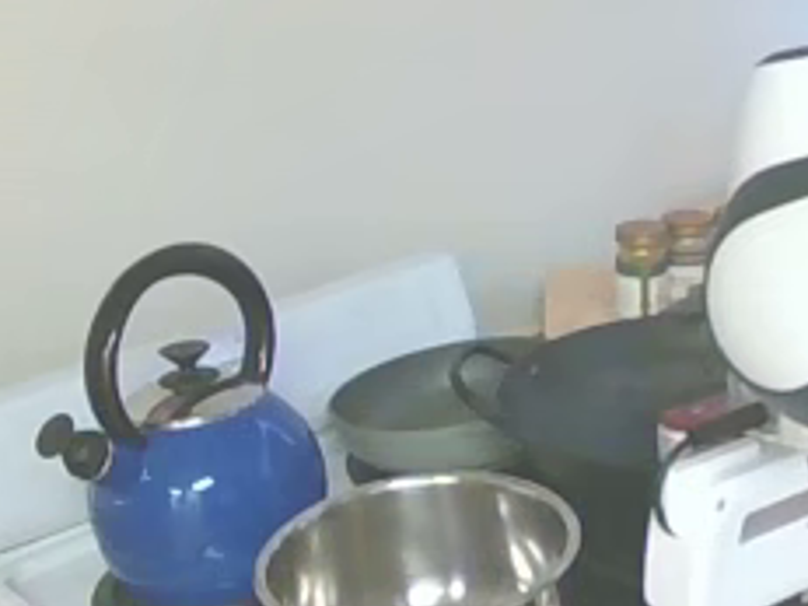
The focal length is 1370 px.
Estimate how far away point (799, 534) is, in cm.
64.5
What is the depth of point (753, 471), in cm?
61.7
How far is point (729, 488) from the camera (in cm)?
60.9
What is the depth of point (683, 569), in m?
0.61
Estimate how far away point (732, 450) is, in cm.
62.5
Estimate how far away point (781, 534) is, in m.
0.64
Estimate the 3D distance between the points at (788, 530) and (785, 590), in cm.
3.0
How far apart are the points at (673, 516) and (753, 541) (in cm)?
4.4
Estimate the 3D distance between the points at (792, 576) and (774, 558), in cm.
1.8
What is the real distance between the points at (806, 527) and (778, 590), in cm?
3.3
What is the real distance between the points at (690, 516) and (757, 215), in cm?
16.4
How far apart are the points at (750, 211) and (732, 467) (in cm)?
15.5
